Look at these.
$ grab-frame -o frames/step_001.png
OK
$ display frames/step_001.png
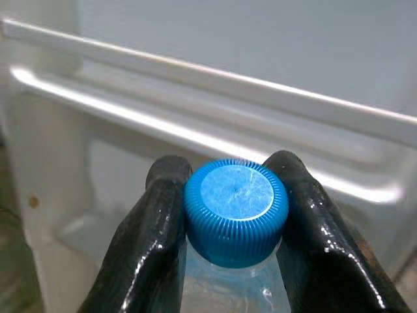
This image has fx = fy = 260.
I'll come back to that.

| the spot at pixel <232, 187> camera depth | 74 mm |
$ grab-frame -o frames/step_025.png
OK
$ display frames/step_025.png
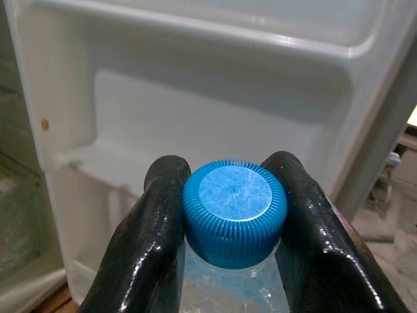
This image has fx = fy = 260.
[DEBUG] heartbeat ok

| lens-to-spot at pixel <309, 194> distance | 71 mm |
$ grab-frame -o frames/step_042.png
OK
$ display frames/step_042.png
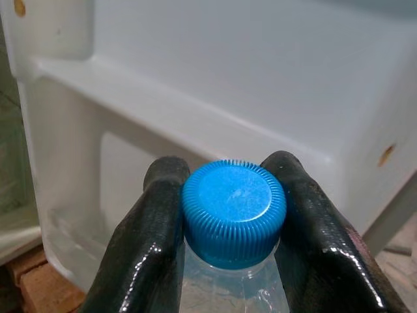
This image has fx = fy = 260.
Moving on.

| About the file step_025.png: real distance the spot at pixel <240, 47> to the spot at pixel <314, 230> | 204 mm |
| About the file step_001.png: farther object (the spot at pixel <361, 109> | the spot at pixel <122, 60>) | the spot at pixel <122, 60> |
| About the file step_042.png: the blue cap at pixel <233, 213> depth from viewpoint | 67 mm |
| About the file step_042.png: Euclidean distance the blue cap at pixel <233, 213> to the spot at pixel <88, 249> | 436 mm |
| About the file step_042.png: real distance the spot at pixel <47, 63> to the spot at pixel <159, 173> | 266 mm |
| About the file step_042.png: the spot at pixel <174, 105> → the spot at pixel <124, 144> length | 114 mm |
